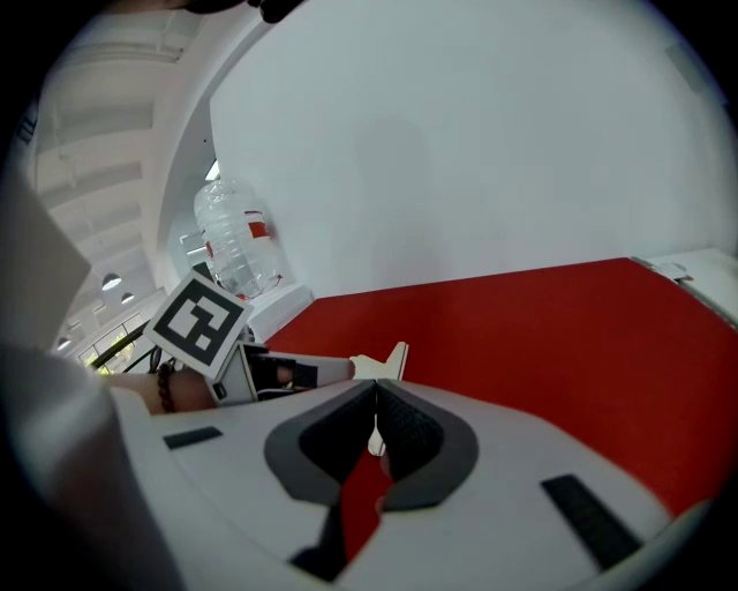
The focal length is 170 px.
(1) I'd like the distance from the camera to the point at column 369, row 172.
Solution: Close to 45.4 centimetres.
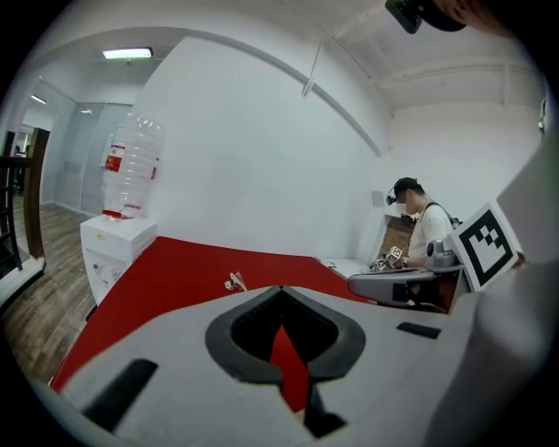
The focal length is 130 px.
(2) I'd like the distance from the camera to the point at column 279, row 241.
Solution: Close to 99.6 centimetres.
